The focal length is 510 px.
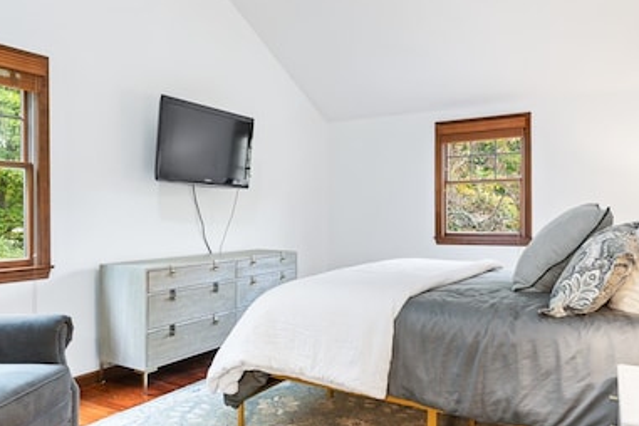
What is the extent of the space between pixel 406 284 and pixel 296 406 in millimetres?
975

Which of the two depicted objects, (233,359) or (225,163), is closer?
(233,359)

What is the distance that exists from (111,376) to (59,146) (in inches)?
58.6

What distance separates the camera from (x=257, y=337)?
2270 millimetres

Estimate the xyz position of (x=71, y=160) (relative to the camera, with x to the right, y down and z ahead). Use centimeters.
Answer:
(-150, -32, 309)

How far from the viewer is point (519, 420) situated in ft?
5.92

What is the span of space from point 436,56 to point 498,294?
8.60 ft

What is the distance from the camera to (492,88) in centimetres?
444

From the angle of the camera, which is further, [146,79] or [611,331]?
[146,79]

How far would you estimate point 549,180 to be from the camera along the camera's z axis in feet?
14.3

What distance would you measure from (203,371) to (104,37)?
2.28 meters

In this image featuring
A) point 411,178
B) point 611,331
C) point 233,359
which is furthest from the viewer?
point 411,178

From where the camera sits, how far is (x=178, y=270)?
3.20m

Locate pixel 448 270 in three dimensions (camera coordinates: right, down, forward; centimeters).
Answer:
(71, 32, 278)

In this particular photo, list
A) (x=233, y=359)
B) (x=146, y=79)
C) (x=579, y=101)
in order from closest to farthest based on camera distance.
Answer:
(x=233, y=359)
(x=146, y=79)
(x=579, y=101)

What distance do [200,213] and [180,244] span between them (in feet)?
1.03

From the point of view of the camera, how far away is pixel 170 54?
147 inches

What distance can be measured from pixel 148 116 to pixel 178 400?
1908 mm

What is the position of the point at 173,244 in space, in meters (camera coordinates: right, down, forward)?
(-1.08, 0.23, 3.77)

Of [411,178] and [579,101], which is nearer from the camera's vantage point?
[579,101]

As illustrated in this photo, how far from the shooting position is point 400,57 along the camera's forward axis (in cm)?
438

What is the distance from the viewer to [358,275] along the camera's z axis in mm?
2674

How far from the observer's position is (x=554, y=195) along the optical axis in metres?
4.33
